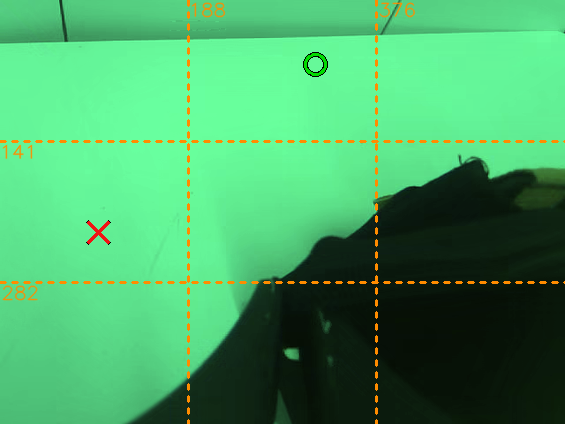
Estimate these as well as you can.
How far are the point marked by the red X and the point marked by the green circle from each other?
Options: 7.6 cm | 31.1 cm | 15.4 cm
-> 31.1 cm
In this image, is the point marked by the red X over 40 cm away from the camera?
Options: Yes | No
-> No
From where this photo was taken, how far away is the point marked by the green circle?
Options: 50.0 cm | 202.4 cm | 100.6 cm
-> 50.0 cm
